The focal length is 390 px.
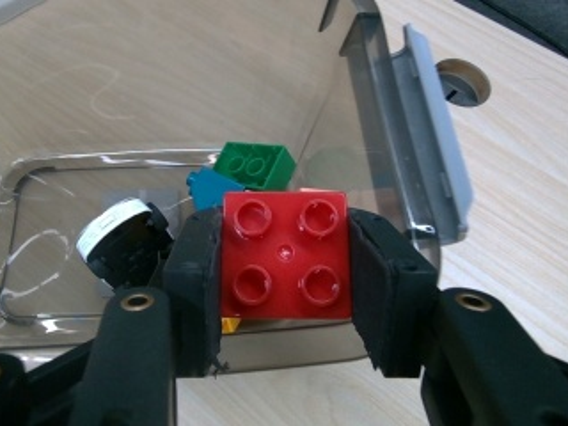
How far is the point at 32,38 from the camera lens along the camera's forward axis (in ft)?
0.951

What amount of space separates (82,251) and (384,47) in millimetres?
158

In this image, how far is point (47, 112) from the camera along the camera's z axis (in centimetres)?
26.5

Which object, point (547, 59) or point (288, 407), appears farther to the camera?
point (547, 59)

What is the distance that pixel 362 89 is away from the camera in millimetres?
154

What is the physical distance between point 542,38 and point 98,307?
157.4 cm

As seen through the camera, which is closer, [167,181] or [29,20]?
[167,181]

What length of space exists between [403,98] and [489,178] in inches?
7.15

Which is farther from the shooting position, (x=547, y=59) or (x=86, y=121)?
(x=547, y=59)

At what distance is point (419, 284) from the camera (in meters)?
0.074

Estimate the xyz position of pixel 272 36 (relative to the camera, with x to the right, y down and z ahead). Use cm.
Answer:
(-1.0, -14.7, 32.0)

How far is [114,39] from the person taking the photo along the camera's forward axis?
0.298 m

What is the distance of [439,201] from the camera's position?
0.443 feet

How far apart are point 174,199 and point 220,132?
0.062m

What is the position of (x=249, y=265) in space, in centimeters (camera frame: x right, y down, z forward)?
(-0.9, 1.3, 9.4)

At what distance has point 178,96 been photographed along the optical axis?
284 millimetres

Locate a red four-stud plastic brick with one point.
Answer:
(284, 260)

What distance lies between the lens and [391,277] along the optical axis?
0.074 meters
